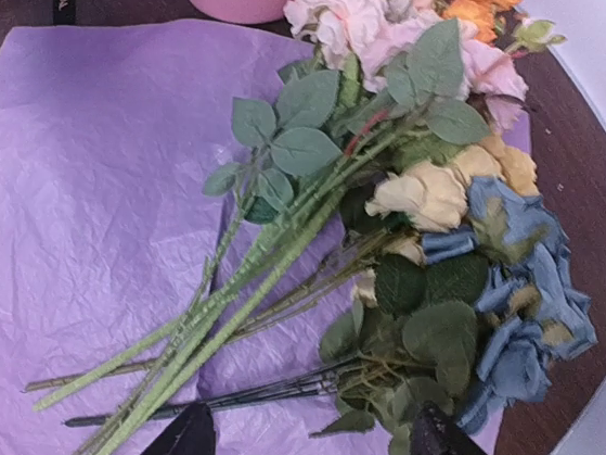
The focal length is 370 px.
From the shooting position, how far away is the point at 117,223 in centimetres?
24.8

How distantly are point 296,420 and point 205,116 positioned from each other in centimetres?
24.1

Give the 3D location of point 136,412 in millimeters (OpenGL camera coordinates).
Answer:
(-118, -130, -218)

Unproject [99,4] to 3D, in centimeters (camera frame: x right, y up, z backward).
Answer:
(-19.5, 21.1, -26.9)

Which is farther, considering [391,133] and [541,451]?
[541,451]

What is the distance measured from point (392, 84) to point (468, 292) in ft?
0.441

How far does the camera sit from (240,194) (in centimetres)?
23.3

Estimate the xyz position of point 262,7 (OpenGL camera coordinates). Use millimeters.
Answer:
(-32, 173, -254)

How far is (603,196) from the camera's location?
320 millimetres

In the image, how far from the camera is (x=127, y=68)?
0.256 m

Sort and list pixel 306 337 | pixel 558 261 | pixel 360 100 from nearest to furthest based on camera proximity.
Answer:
pixel 558 261 < pixel 360 100 < pixel 306 337

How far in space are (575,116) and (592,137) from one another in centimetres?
3.5

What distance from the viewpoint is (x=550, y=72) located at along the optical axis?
0.329m

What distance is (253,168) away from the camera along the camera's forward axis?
9.06 inches

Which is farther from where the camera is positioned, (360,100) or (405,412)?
(360,100)

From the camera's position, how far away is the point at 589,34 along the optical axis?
291 mm

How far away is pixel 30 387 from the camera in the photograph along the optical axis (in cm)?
22.5

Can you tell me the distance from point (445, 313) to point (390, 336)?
0.142 feet

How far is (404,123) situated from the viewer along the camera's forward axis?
220mm

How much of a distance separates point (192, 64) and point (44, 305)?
224 millimetres

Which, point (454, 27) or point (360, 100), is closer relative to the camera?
point (454, 27)

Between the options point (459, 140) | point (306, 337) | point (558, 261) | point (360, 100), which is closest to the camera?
point (558, 261)

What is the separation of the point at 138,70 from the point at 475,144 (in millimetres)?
266
